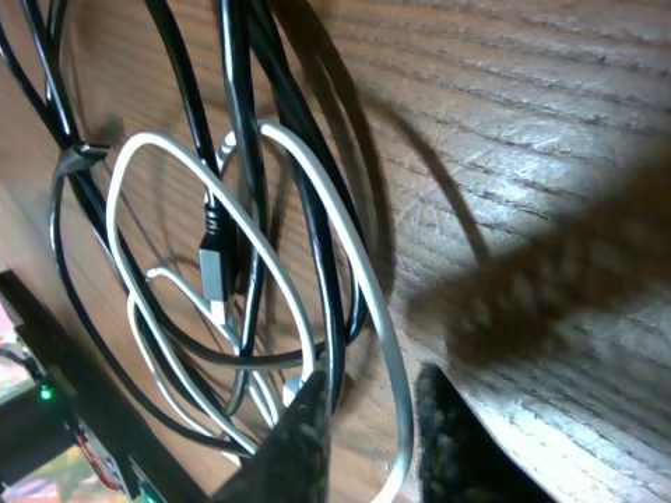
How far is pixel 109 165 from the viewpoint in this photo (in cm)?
18.7

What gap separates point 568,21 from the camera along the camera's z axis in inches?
2.19

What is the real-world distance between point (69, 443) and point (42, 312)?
14.0 centimetres

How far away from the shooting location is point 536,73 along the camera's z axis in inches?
2.40

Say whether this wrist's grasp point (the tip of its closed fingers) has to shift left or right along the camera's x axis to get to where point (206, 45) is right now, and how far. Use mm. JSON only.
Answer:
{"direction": "left", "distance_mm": 37}

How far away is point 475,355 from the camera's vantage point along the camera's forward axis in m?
0.09

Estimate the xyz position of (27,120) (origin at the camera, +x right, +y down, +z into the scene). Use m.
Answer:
(-0.157, -0.067, 0.241)

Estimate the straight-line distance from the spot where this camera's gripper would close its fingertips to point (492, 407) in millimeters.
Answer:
27

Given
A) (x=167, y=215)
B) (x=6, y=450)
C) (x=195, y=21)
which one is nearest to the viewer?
(x=195, y=21)

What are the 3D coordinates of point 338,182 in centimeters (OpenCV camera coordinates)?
(0.1, -1.4, 8.9)

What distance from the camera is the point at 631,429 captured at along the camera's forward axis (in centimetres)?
7.2

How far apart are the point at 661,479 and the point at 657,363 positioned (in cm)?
2.3

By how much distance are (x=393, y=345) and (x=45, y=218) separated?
298 mm

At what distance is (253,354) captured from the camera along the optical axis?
0.16m

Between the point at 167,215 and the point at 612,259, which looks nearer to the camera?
the point at 612,259

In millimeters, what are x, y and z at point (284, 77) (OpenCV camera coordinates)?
(-9, -33, 85)

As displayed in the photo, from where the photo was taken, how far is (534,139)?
0.07 m

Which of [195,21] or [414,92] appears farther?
[195,21]

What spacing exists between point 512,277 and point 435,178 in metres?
0.02

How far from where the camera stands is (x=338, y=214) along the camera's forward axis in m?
0.08

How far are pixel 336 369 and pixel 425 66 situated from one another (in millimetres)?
67

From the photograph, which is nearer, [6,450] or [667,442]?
[667,442]

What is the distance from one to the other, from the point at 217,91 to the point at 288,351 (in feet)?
0.26

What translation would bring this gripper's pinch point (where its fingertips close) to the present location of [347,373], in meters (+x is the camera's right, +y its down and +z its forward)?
(-0.003, 0.000, 0.032)

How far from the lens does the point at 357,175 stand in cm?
9.3

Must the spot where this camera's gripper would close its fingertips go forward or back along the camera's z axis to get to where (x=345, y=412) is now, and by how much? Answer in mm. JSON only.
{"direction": "forward", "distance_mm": 41}

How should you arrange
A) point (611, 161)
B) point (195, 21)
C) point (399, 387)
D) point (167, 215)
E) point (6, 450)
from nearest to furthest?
point (611, 161) → point (399, 387) → point (195, 21) → point (167, 215) → point (6, 450)
